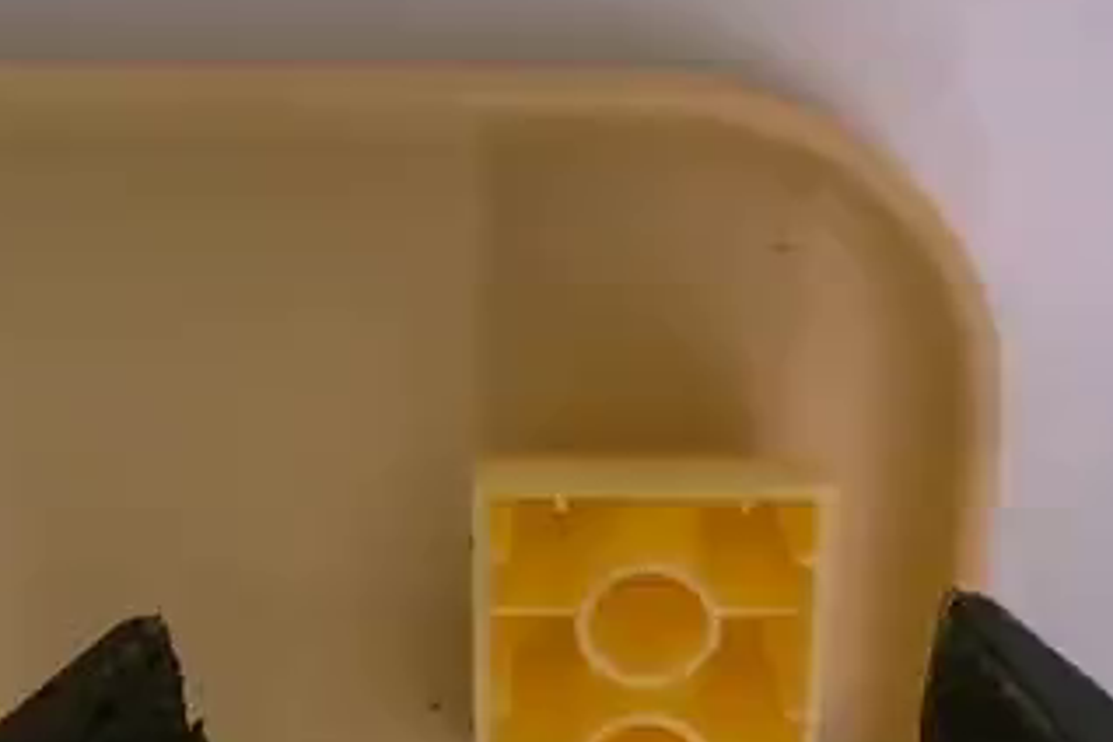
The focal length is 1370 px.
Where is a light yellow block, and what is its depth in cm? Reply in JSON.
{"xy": [645, 589], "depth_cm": 13.3}
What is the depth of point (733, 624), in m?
0.136
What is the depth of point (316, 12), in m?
0.142
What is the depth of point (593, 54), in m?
0.143
